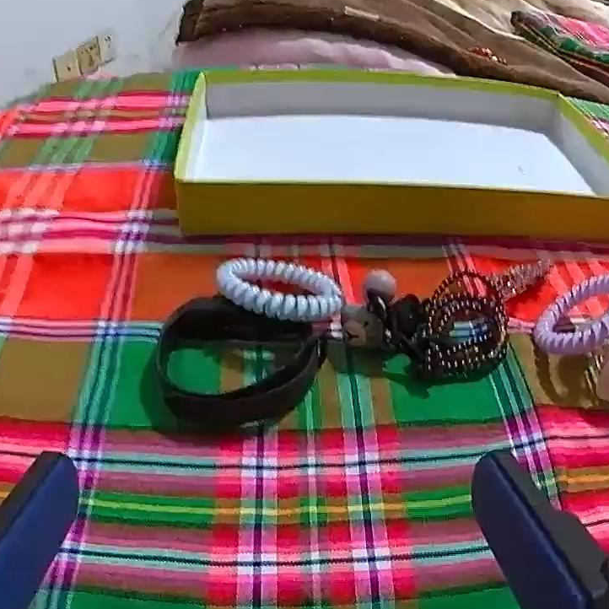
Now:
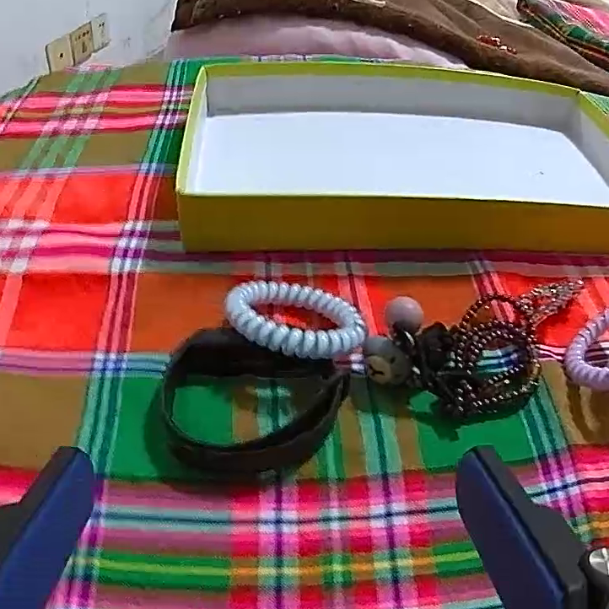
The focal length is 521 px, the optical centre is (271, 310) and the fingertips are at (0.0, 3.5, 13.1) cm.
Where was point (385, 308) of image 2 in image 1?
[362, 281]
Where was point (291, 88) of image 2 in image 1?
[287, 94]
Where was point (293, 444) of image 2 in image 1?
[273, 395]
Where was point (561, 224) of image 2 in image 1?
[534, 211]
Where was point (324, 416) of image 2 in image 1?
[302, 370]
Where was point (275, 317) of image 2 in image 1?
[260, 285]
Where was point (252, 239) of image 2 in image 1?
[245, 223]
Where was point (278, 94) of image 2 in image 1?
[275, 99]
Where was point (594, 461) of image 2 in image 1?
[561, 421]
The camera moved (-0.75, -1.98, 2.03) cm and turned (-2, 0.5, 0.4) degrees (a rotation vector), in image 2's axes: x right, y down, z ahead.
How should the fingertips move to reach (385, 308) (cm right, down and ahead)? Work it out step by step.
Same point in image 1: (362, 281)
Lens distortion: small
Without the rotation = (362, 281) rotated by (2, -0.5, -0.4) degrees = (357, 262)
Disparity in y = 262 - 308 = -46 px
Pixels from centre = 262 - 310 = -48 px
Depth = (focal length * move down - pixels from centre * move ahead) / disparity = (521 * (-1.98) - (-48) * 2.03) / (-46) = (-1031.58 - (-97.44)) / (-46) = -934.14 / (-46) = 20.3 cm
Right of the camera = (x - centre x) * depth / focal length = (385 - 271) * 20.3 / 521 = 4.4 cm
Down from the camera = (y - centre y) * depth / focal length = (308 - 310) * 20.3 / 521 = -0.1 cm
From the fingertips = (right, down, depth) - fingertips = (4.4, -0.1, 20.3) - (0.0, 3.5, 13.1) = (4.4, -3.6, 7.2) cm
Between the fingers? no
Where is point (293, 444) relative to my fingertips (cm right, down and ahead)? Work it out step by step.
Same point in image 1: (273, 395)
Lens distortion: small
Without the rotation = (273, 395) rotated by (2, -0.5, -0.4) degrees = (269, 376)
Disparity in y = 376 - 444 = -68 px
Pixels from centre = 376 - 310 = 66 px
Depth = (focal length * move down - pixels from centre * move ahead) / disparity = (521 * (-1.98) - 66 * 2.03) / (-68) = (-1031.58 - 133.98) / (-68) = -1165.56 / (-68) = 17.1 cm
Right of the camera = (x - centre x) * depth / focal length = (293 - 271) * 17.1 / 521 = 0.7 cm
Down from the camera = (y - centre y) * depth / focal length = (444 - 310) * 17.1 / 521 = 4.4 cm
From the fingertips = (right, down, depth) - fingertips = (0.7, 4.4, 17.1) - (0.0, 3.5, 13.1) = (0.7, 0.9, 4.0) cm
Between the fingers? no
